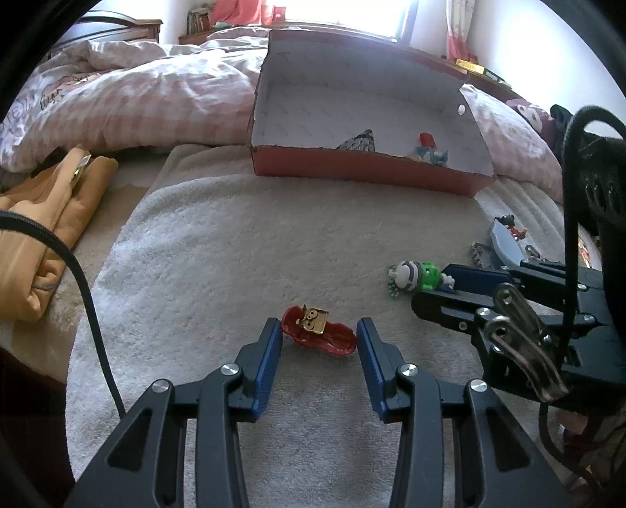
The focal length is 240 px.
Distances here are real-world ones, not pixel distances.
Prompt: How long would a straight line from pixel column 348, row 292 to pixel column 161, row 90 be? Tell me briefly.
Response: Straight line: 338 mm.

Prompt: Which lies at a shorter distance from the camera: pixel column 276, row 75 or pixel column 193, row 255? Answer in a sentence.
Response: Pretty sure it's pixel column 193, row 255.

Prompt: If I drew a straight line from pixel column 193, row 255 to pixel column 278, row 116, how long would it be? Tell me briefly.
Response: Roughly 195 mm.

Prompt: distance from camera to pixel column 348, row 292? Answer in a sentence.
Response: It's roughly 151 mm from the lens.

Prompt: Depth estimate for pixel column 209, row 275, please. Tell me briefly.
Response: 148 mm or so.

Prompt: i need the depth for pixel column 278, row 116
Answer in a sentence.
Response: I'd estimate 245 mm.

